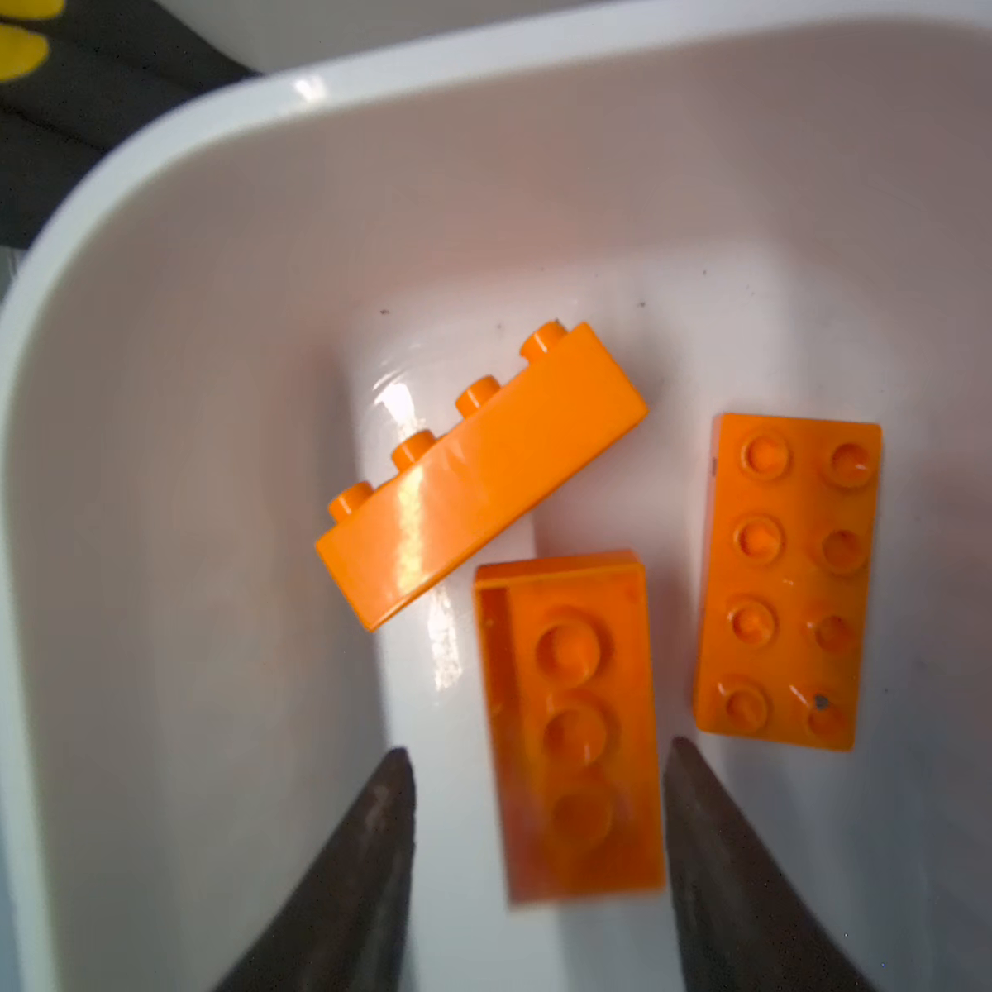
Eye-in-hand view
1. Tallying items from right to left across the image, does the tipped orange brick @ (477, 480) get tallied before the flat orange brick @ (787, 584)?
No.
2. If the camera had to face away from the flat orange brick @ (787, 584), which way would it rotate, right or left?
Left.
